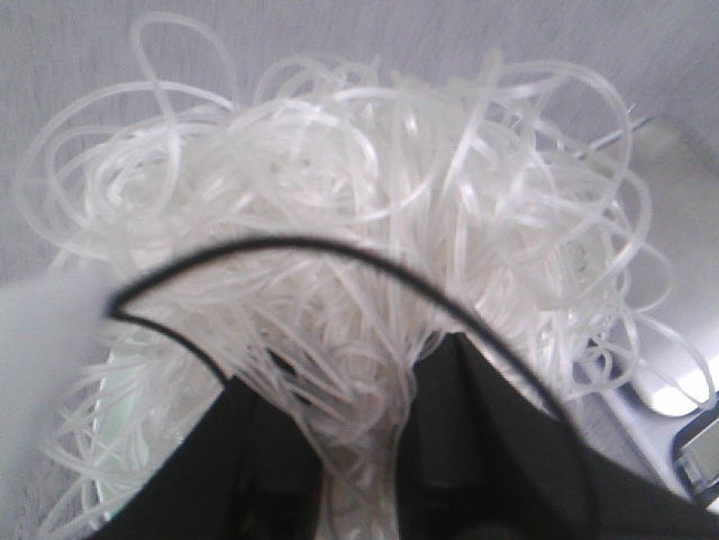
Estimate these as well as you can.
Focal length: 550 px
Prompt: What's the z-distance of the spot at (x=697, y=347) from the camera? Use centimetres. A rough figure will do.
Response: 29 centimetres

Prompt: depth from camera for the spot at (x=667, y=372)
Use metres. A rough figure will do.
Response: 0.28 metres

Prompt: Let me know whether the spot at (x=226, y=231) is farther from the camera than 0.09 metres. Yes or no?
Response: Yes

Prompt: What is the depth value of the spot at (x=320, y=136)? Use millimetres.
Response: 127 millimetres

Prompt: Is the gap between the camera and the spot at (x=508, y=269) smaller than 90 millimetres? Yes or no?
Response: No

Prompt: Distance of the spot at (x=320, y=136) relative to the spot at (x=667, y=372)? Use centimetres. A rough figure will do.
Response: 24 centimetres

